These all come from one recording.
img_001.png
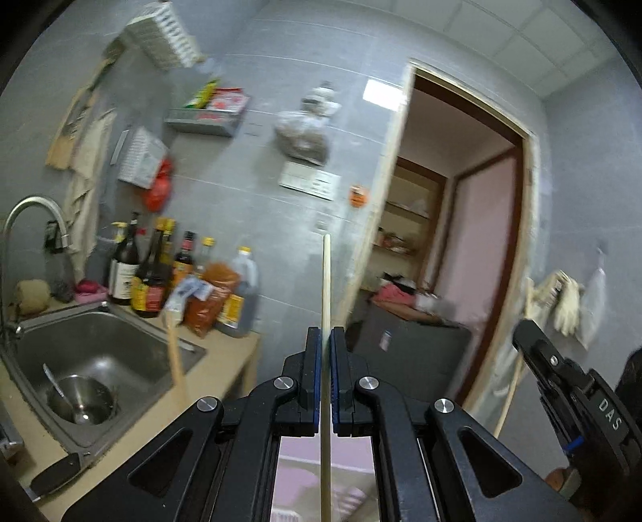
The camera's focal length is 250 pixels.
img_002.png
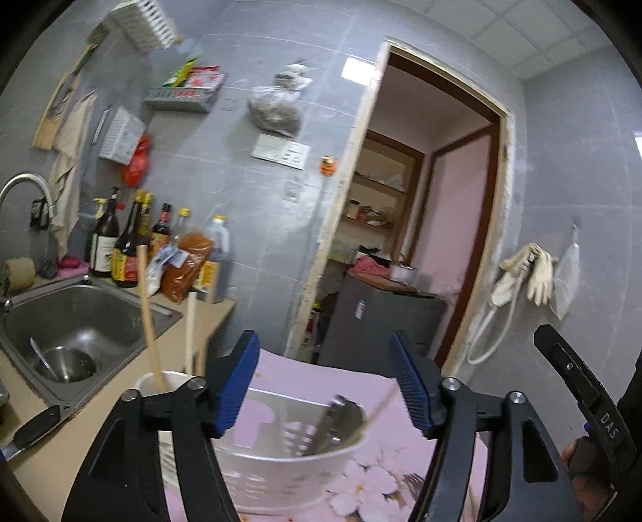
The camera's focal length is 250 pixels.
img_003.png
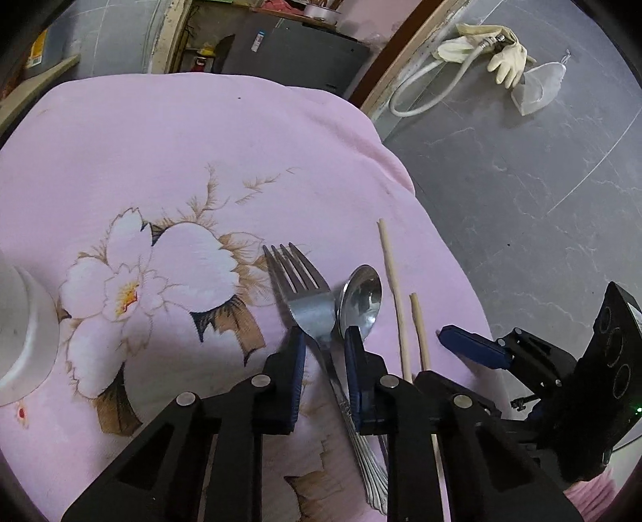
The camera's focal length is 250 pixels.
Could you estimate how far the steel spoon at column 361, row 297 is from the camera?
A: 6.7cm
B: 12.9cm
B
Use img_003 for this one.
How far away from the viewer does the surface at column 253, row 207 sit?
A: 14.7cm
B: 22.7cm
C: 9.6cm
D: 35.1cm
A
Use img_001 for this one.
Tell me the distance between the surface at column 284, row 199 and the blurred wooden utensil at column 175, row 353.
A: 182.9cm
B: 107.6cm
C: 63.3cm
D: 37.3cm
C
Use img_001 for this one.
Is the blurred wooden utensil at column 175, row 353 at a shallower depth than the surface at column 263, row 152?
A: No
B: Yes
B
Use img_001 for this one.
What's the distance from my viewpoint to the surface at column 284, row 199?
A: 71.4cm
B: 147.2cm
A
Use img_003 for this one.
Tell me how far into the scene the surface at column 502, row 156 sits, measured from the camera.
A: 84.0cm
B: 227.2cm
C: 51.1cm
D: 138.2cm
C
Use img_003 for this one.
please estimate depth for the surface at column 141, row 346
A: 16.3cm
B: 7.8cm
B
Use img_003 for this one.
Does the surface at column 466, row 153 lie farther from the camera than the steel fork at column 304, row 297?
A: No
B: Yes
B
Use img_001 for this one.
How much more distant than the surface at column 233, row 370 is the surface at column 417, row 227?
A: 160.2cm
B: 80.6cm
A
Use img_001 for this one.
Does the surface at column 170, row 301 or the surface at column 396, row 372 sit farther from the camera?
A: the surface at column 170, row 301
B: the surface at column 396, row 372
B
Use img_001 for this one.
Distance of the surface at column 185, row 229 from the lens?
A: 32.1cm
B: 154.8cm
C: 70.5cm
C
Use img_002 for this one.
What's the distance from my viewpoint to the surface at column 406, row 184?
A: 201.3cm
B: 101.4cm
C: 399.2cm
A
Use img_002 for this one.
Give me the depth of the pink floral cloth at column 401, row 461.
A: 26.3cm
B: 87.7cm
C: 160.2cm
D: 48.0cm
A
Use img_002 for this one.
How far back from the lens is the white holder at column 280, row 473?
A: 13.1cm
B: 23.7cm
A
